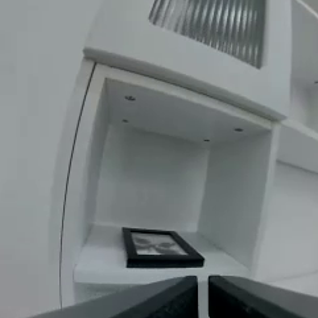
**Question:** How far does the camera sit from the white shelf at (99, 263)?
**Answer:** The camera is 23.9 cm from the white shelf at (99, 263).

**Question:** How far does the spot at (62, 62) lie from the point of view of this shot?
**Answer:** Approximately 46.1 cm.

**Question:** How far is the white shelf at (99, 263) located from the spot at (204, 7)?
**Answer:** Estimated: 39.4 cm.

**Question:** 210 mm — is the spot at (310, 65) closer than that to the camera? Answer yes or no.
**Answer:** No.

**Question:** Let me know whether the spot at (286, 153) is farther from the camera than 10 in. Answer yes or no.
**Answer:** Yes.

